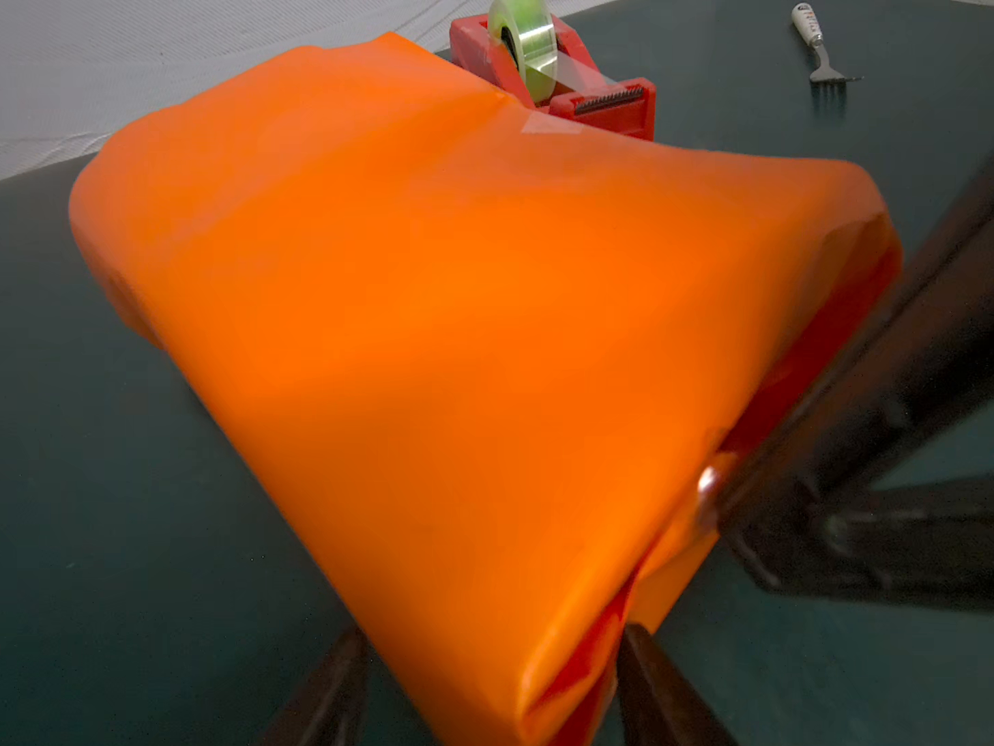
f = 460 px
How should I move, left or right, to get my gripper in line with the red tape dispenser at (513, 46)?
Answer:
right
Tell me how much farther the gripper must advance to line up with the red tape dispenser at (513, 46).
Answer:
roughly 0.221 m
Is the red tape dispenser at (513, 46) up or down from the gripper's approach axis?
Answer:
up
